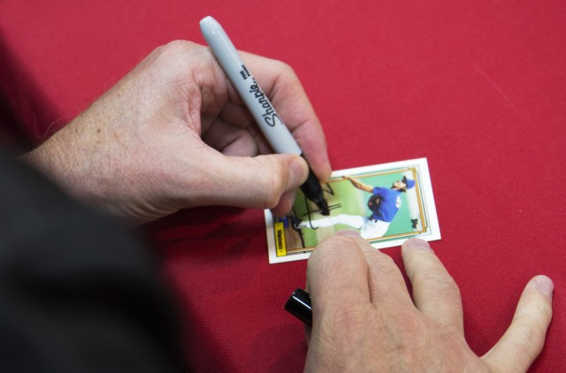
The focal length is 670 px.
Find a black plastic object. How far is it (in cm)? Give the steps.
Position in the image: (300, 306)
Opposite edges: (294, 290), (309, 324)
Apparent size = √((309 - 294)² + (324 - 290)²) = 37 px
Real size ≈ 1.7 cm
Depth = focal length × real size / apparent size = 670 × 1.7 / 37 = 30.8 cm
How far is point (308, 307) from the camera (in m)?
0.295
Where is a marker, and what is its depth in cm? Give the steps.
Position in the image: (257, 104)
Opposite edges: (204, 18), (328, 214)
Apparent size = √((328 - 204)² + (214 - 18)²) = 232 px
Real size ≈ 11.7 cm
Depth = focal length × real size / apparent size = 670 × 11.7 / 232 = 33.8 cm
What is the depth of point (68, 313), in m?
0.224
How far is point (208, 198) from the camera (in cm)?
31.4
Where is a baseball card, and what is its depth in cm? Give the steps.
Position in the image: (359, 209)
Opposite edges: (267, 236), (432, 190)
Apparent size = √((432 - 267)² + (236 - 190)²) = 171 px
Real size ≈ 8.9 cm
Depth = focal length × real size / apparent size = 670 × 8.9 / 171 = 34.9 cm
